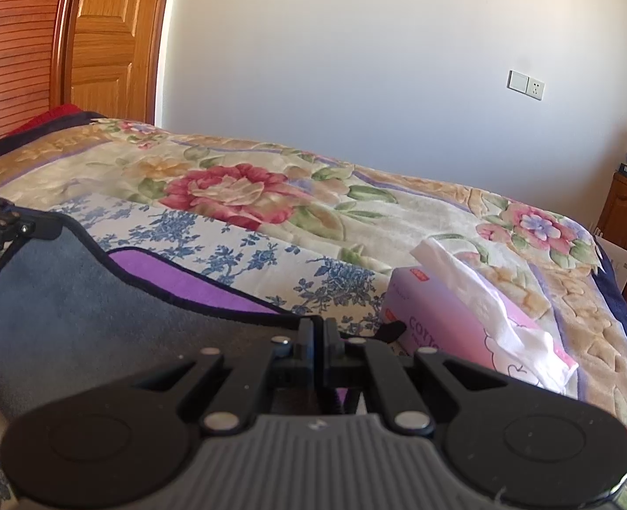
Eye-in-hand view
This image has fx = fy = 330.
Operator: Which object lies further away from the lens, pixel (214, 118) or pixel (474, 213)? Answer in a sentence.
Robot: Measured from the camera, the farther of pixel (214, 118) and pixel (474, 213) is pixel (214, 118).
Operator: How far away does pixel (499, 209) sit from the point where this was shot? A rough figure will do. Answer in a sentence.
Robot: Pixel (499, 209) has a depth from the camera of 60 centimeters.
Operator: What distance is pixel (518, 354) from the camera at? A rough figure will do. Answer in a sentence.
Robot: The distance from the camera to pixel (518, 354) is 15 centimeters.
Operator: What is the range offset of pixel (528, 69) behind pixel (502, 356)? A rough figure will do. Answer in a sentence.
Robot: Pixel (528, 69) is farther from the camera than pixel (502, 356) by 80 centimeters.
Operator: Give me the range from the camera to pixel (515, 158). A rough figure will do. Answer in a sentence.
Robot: The estimated depth of pixel (515, 158) from the camera is 115 centimeters.
